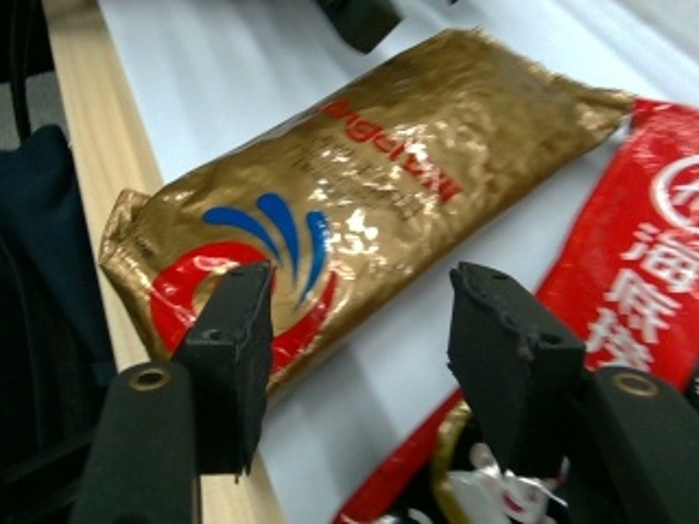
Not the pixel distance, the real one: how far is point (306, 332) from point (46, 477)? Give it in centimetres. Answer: The distance is about 7.6 cm.
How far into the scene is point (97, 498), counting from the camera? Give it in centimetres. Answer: Somewhere near 4.4 cm.
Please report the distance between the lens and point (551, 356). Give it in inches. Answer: 2.6 in.
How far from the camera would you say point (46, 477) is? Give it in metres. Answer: Around 0.058 m.
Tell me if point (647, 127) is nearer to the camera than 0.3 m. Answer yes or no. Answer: Yes.
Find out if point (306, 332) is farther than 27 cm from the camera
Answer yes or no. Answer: No.
